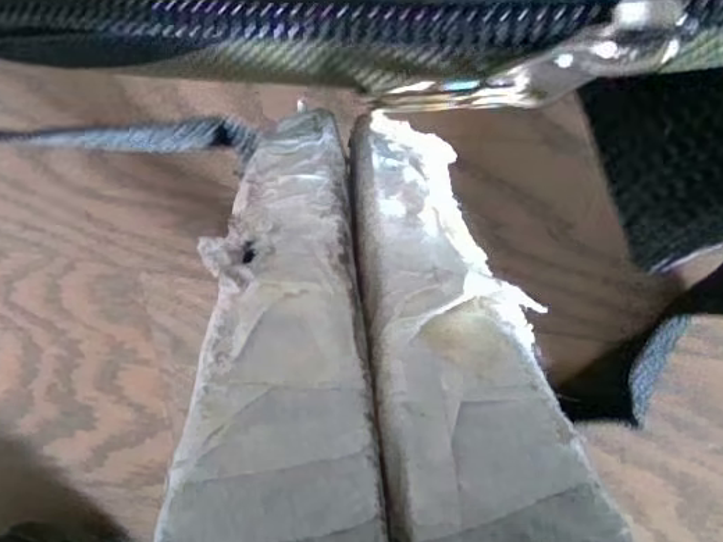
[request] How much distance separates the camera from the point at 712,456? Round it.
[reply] The camera is 0.28 m from the point at 712,456.
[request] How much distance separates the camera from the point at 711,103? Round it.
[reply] The camera is 0.11 m from the point at 711,103.
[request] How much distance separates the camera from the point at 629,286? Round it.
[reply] The camera is 0.27 m from the point at 629,286.
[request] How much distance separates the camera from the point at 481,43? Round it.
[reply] The camera is 0.10 m from the point at 481,43.
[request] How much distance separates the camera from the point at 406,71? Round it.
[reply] The camera is 0.10 m from the point at 406,71.
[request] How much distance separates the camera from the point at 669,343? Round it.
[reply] The camera is 0.27 m from the point at 669,343.
